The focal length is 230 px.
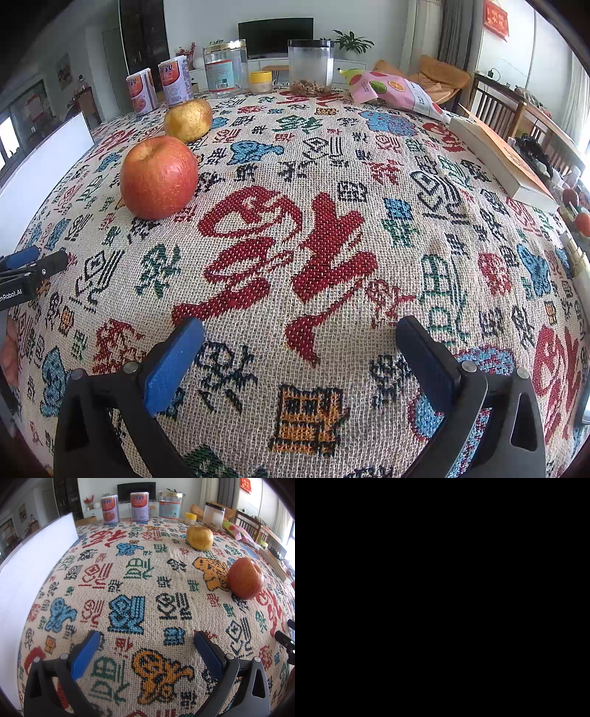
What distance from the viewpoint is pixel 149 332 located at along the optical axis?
4.14 inches

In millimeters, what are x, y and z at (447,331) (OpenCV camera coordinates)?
(85, 45, 104)

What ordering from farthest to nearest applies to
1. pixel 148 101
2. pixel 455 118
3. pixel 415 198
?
1. pixel 148 101
2. pixel 455 118
3. pixel 415 198

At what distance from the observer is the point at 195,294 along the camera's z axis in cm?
12.1

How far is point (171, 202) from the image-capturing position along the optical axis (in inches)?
5.63

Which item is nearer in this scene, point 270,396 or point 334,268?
point 270,396

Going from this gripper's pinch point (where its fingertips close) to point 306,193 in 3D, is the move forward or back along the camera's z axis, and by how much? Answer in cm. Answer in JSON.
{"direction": "forward", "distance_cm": 4.2}

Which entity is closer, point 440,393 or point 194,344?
point 440,393

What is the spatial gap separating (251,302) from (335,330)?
4.7cm

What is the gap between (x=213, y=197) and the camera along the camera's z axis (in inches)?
6.66

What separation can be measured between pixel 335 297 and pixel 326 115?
0.886 ft

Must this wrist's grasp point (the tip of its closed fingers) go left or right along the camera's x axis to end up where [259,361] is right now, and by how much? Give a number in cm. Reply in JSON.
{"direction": "left", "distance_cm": 2.0}

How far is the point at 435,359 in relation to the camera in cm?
6.6

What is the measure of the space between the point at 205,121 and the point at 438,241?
277mm

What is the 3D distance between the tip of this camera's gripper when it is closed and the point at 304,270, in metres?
0.027

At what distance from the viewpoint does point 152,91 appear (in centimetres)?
35.6

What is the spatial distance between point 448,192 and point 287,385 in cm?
19.6

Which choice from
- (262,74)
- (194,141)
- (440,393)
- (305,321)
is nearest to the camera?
(440,393)

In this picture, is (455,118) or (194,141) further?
(455,118)

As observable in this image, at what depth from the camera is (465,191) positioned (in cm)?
17.2

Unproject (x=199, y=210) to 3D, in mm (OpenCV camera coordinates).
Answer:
(-77, -32, 162)

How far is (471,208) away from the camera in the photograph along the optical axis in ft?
0.518

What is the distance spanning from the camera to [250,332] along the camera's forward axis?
0.355ft

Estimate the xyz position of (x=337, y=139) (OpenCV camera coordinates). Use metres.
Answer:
(0.044, -0.127, 0.226)

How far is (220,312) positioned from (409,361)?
0.099 m

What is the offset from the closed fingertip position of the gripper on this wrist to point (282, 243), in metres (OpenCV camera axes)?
(-0.011, -0.042, 0.012)

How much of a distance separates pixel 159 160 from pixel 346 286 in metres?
0.148
